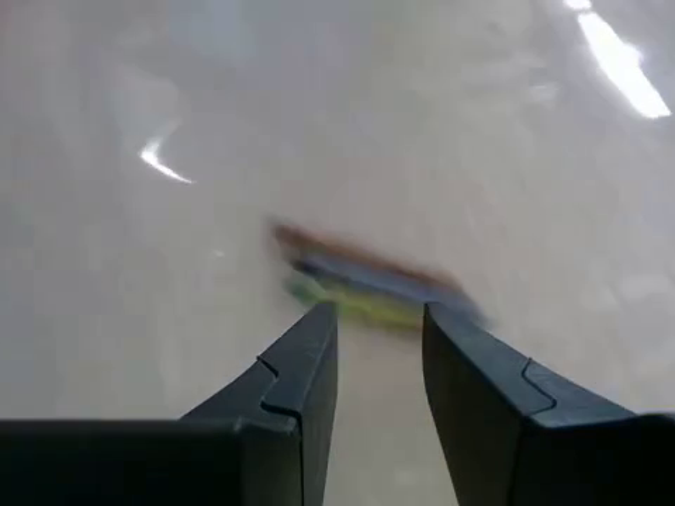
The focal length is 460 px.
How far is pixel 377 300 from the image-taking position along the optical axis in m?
0.195

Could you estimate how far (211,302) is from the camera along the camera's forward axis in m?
0.196

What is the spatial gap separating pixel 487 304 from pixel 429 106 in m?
0.112

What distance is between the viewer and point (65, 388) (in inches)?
7.06

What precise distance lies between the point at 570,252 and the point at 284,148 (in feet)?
0.489

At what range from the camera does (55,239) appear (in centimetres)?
20.3

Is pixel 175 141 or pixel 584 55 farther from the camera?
pixel 584 55

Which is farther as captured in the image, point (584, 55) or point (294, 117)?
point (584, 55)

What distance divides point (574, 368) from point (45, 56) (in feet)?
0.998

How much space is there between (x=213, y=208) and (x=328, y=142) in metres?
0.067

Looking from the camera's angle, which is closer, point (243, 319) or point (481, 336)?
point (481, 336)

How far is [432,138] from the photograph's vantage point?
0.237 metres

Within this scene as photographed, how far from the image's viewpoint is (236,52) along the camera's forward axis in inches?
9.85

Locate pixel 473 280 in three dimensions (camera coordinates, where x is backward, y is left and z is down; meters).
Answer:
(-0.208, -0.063, 0.013)

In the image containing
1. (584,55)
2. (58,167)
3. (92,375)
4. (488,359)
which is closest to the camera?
(488,359)

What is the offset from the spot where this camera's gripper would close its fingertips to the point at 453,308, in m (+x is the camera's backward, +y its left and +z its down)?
(-0.088, -0.038, 0.006)

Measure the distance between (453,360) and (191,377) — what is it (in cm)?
13.3

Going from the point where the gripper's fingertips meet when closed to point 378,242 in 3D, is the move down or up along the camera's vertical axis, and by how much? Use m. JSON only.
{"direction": "up", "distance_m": 0.023}

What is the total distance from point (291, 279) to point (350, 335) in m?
0.035

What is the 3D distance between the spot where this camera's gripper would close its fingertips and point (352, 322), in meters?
0.089

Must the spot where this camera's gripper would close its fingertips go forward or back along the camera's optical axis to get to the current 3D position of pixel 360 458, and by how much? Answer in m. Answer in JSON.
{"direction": "forward", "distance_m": 0.068}

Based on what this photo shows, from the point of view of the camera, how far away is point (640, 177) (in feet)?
0.779

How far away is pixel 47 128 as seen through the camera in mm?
224

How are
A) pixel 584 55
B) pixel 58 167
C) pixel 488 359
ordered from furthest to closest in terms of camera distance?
pixel 584 55 → pixel 58 167 → pixel 488 359

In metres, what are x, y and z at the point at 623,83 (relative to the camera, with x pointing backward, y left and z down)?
(-0.262, -0.169, -0.100)

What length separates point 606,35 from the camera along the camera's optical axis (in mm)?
276

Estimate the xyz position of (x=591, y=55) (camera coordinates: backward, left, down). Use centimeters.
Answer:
(-26.9, -15.3, -11.9)
